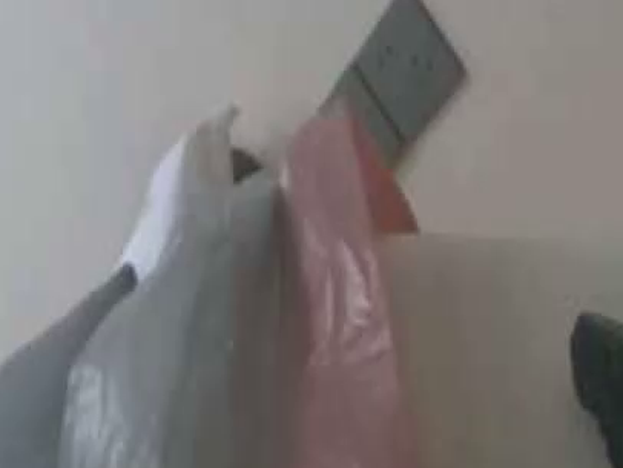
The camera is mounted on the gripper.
Q: distance between the point at <286, 71> and the point at <485, 74>, in inches?
Answer: 8.9 in
i need the depth for the point at <609, 54>
I need it in inches.
Answer: 27.0 in
What depth does the camera see the point at <148, 85> at, in inches?
Answer: 38.5 in
